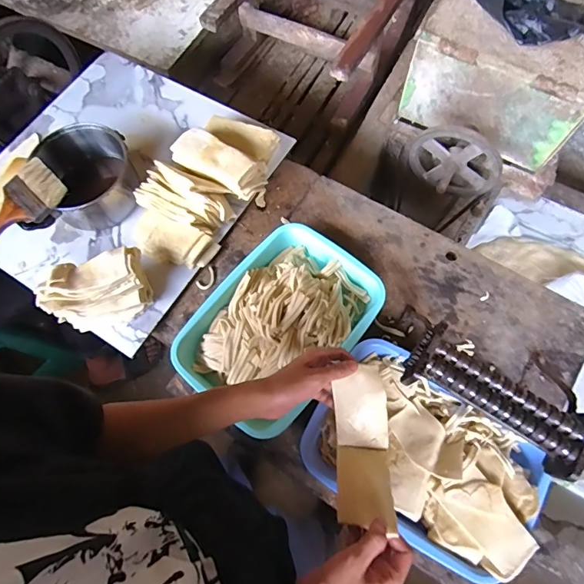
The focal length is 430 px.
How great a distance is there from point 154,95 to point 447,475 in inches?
33.98

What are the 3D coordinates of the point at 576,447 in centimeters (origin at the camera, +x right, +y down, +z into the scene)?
(26.7, 14.6, 39.6)

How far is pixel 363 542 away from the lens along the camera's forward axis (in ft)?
1.452

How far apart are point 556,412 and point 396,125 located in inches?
32.21

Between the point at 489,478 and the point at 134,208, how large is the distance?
2.288 ft

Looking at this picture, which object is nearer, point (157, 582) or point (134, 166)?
point (157, 582)

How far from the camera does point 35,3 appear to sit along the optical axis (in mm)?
1275

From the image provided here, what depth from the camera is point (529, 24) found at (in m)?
0.765

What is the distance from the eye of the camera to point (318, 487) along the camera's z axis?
24.30 inches

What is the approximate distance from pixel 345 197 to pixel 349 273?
0.536ft

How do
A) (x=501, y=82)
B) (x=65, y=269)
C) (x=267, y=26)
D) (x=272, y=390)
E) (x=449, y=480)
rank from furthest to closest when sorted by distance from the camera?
1. (x=267, y=26)
2. (x=501, y=82)
3. (x=65, y=269)
4. (x=449, y=480)
5. (x=272, y=390)

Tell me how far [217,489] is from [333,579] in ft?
0.647

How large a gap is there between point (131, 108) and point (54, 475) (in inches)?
29.61

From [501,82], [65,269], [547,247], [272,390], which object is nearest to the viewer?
[272,390]

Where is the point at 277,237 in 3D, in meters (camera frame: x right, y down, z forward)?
(-0.025, -0.091, 0.715)

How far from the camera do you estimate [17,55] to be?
1.090 m

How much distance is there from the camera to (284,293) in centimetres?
66.5

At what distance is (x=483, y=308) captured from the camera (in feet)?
2.268

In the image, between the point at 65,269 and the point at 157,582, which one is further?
the point at 65,269

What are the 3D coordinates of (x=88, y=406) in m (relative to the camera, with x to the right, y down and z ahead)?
(-0.203, 0.114, 0.432)

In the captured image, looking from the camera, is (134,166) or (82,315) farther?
(134,166)

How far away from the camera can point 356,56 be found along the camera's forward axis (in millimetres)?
1068

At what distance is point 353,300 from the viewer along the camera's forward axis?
702 mm
